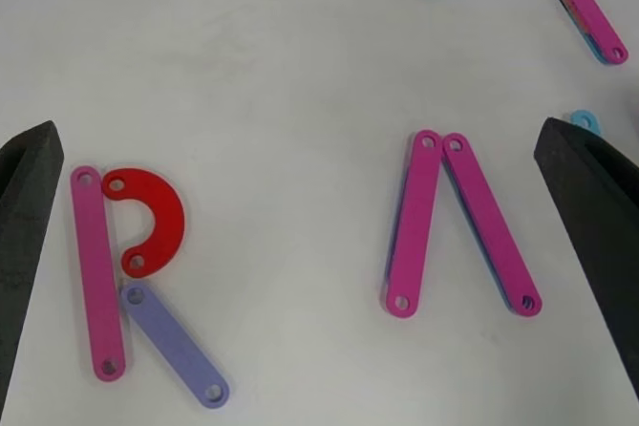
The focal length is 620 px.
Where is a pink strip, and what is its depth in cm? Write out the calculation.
Position in the image: (486, 216)
Opposite edges: (448, 135), (531, 315)
Size in the image = sqrt((531 - 448)^2 + (315 - 135)^2) = 198 px
Actual size: about 13.2 cm
Depth = focal length * actual size / size in the image = 620 * 13.2 / 198 = 41.3 cm
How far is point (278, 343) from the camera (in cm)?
37.0
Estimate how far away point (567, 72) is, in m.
0.489
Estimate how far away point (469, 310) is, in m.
0.397
